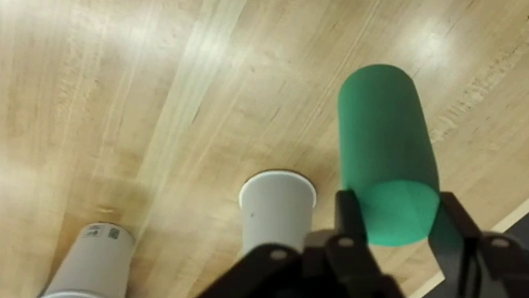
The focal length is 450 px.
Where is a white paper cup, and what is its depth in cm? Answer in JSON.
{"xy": [279, 193], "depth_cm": 42.2}
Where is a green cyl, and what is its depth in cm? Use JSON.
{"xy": [388, 163], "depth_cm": 16.0}
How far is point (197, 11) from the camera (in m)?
0.33
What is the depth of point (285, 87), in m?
0.38
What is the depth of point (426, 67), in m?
0.37
